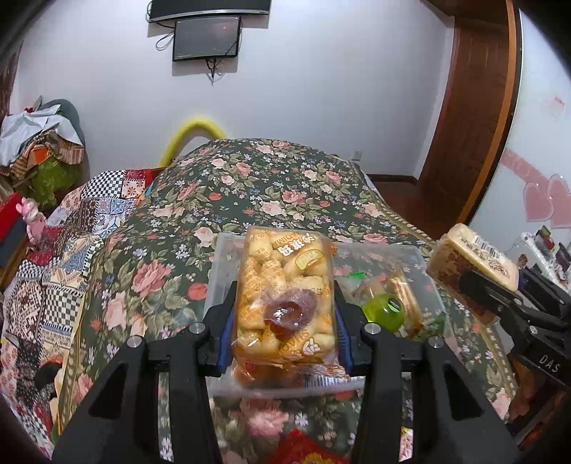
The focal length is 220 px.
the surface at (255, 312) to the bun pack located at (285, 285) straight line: 1.9 cm.
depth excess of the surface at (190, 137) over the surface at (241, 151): 63.6 cm.
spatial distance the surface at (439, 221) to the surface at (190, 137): 215.7 cm.
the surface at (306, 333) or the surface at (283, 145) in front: The surface at (306, 333).
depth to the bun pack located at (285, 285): 9.8 cm.
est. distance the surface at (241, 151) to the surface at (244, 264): 57.9 cm.
